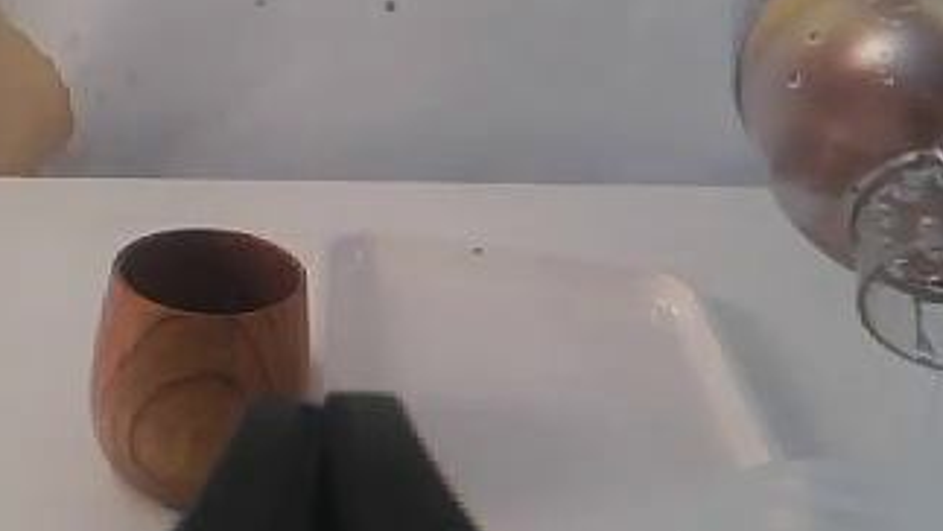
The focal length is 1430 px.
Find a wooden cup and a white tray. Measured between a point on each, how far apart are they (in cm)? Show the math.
Wooden cup: pixel (156, 418), depth ≈ 40.0 cm
White tray: pixel (570, 389), depth ≈ 49.7 cm
Offset in the image plane ≈ 13.4 cm
Depth offset = 49.7 − 40.0 = 9.7 cm
Distance = √(offset in the image plane² + depth offset²) = √(13.4² + 9.7²) = 16.5 cm
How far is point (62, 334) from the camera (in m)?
0.51
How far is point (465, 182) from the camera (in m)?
0.69
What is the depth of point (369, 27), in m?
0.65
